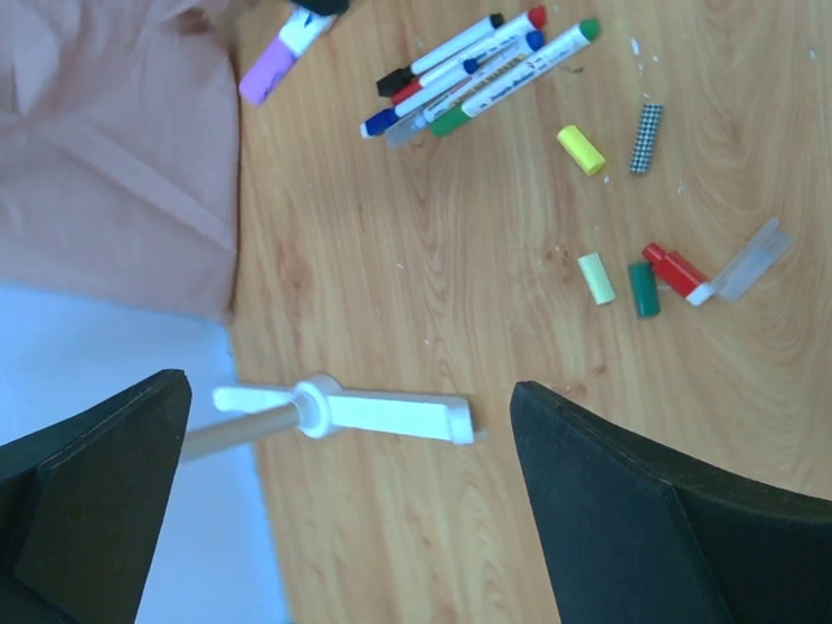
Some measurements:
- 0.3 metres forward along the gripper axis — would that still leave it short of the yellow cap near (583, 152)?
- no
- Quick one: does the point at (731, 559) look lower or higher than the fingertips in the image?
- lower
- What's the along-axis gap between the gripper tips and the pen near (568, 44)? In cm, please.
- ~24.1 centimetres
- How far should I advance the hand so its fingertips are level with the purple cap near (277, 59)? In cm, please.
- ~14.4 centimetres
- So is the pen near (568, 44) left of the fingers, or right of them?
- right
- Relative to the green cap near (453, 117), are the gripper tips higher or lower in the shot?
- lower
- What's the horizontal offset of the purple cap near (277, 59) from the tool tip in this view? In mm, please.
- left by 32 millimetres
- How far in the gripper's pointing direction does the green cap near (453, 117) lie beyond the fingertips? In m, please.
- ~0.269 metres
